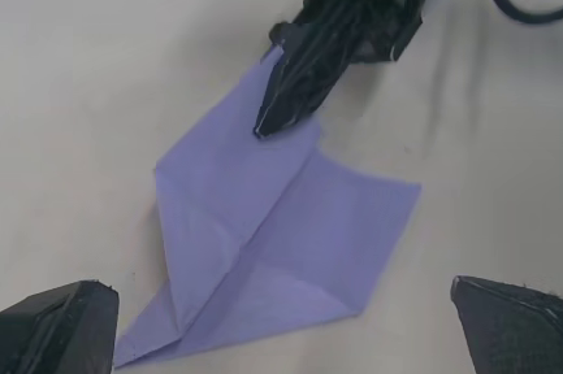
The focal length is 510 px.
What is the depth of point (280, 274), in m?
0.210
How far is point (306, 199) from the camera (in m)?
0.234
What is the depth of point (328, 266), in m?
0.214
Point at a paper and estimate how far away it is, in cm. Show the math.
Pixel: (281, 238)
Endpoints: (156, 172), (318, 322)
Size in pixels = √((318 - 156)² + (322 - 172)²) = 221 px
Actual size ≈ 9.6 cm
Distance from the camera = focal length · actual size / size in pixels = 510 · 9.6 / 221 = 22.2 cm
